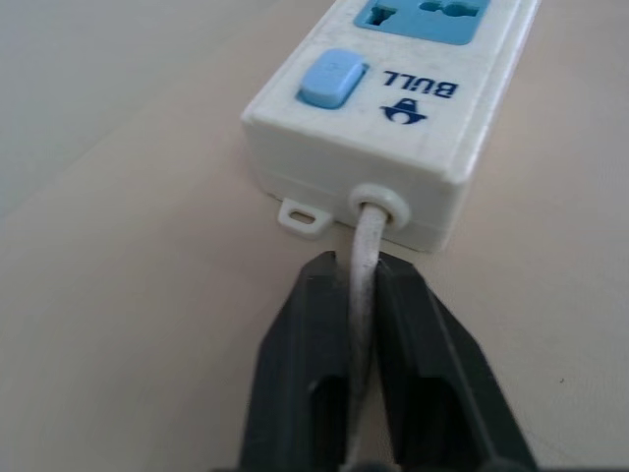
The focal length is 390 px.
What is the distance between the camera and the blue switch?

~3.7 inches

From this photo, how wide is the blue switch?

~0.5 inches

